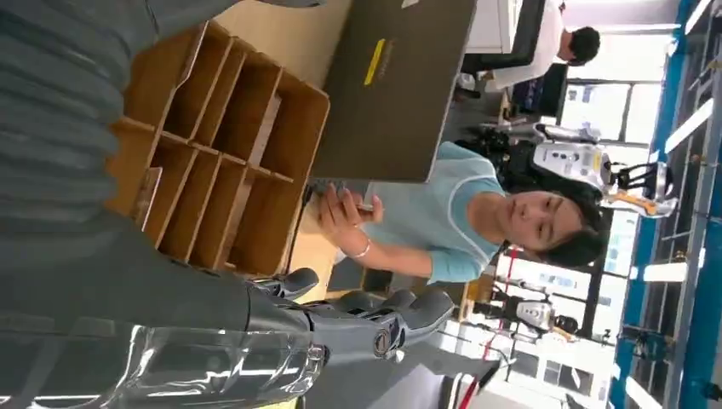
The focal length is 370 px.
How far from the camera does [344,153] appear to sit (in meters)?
0.508

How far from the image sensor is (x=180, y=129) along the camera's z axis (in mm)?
312

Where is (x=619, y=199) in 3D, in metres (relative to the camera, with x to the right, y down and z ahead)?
(1.301, -0.037, 1.837)

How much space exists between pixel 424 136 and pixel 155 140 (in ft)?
0.885

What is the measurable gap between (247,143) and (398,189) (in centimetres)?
68.3

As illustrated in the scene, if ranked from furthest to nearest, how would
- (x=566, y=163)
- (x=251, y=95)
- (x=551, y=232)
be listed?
1. (x=566, y=163)
2. (x=551, y=232)
3. (x=251, y=95)

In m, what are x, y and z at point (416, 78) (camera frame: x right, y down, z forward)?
(0.069, -0.159, 0.456)

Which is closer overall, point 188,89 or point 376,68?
point 188,89

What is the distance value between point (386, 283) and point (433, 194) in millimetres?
2122

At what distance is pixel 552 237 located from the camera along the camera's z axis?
83.4cm

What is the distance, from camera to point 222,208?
331mm

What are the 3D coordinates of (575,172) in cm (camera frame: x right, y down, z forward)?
(110.6, -17.8, 188.2)

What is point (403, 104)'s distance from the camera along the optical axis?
458mm

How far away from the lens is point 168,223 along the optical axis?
1.050 ft

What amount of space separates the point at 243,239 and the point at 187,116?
0.131 meters

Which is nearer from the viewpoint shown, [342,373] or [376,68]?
[376,68]

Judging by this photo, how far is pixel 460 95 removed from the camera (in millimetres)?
2605

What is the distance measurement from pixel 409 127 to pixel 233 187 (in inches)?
8.57

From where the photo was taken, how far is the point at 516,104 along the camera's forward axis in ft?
8.671

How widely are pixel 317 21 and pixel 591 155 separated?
180.3cm

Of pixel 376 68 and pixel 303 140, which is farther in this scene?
pixel 376 68

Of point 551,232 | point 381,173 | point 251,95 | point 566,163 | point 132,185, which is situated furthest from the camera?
point 566,163

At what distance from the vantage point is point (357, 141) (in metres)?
0.498
